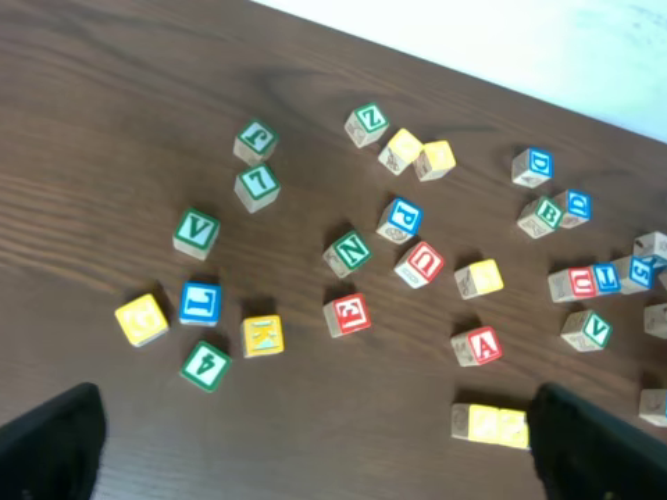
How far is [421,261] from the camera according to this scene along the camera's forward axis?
1.413 ft

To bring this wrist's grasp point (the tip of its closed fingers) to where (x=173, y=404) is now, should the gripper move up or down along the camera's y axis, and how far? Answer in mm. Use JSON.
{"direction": "down", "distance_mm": 92}

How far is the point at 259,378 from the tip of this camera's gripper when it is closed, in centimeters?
30.7

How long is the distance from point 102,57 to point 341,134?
24.9 cm

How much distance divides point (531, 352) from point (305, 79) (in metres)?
0.374

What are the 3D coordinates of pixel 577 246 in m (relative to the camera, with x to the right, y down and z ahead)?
(0.281, -0.004, 0.531)

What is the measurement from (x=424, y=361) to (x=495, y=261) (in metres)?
0.140

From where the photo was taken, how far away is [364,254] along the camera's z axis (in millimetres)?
415

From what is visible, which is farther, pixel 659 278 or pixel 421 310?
pixel 659 278

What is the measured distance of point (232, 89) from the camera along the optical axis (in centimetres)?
46.0

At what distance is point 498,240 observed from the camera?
1.643ft

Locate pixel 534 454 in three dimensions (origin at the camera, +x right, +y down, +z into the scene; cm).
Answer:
(4.2, 4.3, 9.6)

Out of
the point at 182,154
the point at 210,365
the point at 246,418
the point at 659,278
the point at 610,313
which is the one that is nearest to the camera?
the point at 210,365

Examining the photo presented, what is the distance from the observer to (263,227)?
0.427 metres

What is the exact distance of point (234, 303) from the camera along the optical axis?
39.8cm

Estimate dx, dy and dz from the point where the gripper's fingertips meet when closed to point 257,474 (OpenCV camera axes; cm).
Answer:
(-5.7, 14.9, 26.9)

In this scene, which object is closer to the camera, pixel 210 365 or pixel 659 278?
pixel 210 365

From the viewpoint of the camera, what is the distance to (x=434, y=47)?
53.4 cm

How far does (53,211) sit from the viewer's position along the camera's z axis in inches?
14.76

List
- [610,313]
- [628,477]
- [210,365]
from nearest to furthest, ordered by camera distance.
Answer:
[628,477] → [210,365] → [610,313]

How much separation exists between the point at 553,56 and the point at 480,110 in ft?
0.315

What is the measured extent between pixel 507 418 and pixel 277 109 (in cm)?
37.2

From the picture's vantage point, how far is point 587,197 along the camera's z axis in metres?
0.515

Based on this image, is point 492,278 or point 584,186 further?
point 584,186

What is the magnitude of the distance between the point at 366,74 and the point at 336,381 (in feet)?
1.109

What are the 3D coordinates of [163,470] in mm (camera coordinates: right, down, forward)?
(-133, 172, 345)

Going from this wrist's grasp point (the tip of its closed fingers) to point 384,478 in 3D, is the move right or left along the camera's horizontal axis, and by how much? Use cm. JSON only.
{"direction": "right", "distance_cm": 4.9}
